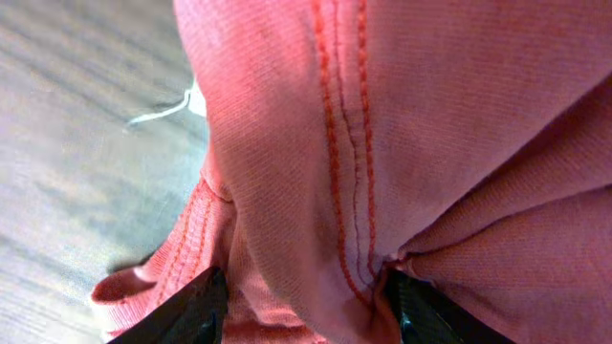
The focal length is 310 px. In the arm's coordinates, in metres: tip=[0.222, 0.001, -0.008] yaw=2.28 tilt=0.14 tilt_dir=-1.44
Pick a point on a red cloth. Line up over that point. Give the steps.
Red cloth: at (411, 114)
Going straight down, the gripper lands at: (305, 282)
Gap right in the image ≈ 0.024 m
Gap up in the image ≈ 0.053 m
Image right, in the arm's axes = (cos(yaw), sin(yaw)) = (cos(2.28), sin(2.28)) = (-0.651, 0.759)
Image up, in the arm's axes = (-sin(yaw), cos(yaw)) = (-0.759, -0.651)
Move = gap right * image right + gap up * image up = 0.024 * (-0.651, 0.759) + 0.053 * (-0.759, -0.651) = (-0.056, -0.016) m
Goal = tip + move = (0.222, 0.001) + (-0.056, -0.016) = (0.166, -0.015) m
Length of the move = sqrt((-0.056)^2 + (-0.016)^2) = 0.058 m
Lined up before moving (within 0.02 m)? 0.058 >= 0.02, so no
